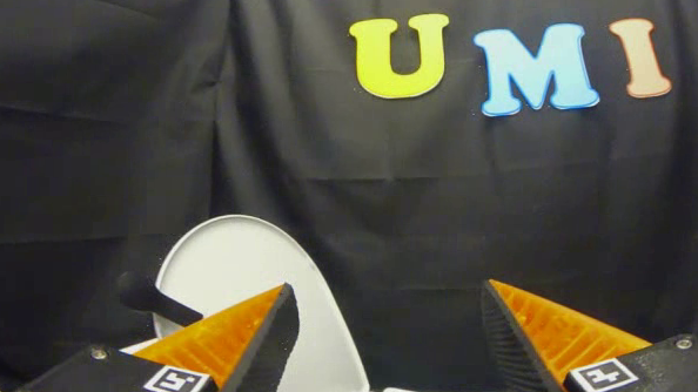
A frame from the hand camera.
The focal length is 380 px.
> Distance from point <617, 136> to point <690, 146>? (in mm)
About 282 mm
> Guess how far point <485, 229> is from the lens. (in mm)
About 1074 mm
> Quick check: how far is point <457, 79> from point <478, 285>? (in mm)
About 720 mm
